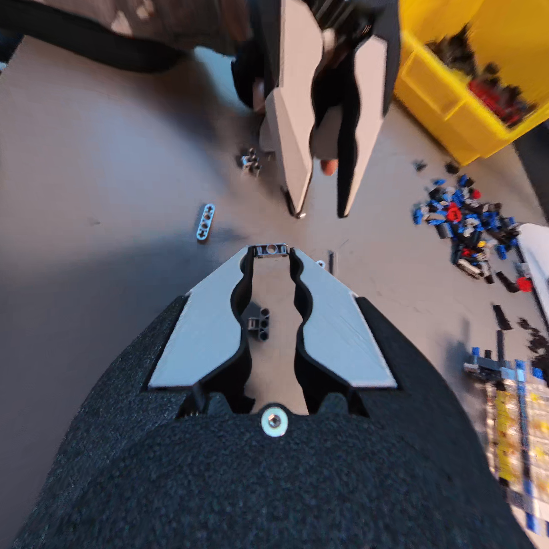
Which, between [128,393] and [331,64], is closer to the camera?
[128,393]

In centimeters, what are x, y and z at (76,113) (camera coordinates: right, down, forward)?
(-15.6, -12.7, 18.1)

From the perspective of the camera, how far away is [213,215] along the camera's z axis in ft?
0.598

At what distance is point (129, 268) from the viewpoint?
6.06 inches

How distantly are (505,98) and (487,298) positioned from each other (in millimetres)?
357

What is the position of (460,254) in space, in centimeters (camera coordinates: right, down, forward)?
(18.5, -2.0, 22.9)

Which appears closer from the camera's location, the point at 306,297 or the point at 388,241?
the point at 306,297

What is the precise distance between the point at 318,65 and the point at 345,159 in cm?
5.1

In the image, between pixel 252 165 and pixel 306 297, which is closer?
pixel 306 297

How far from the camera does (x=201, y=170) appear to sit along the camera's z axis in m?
0.193

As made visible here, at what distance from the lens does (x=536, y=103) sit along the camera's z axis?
378mm

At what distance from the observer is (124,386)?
0.062m

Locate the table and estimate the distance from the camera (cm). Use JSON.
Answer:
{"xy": [89, 178], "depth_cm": 16.7}

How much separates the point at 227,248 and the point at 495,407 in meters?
0.233

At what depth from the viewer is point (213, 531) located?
0.124 feet

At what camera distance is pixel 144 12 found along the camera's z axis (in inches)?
7.80

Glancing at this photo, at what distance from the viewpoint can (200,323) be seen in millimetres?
83

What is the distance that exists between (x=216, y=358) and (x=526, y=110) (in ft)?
1.920
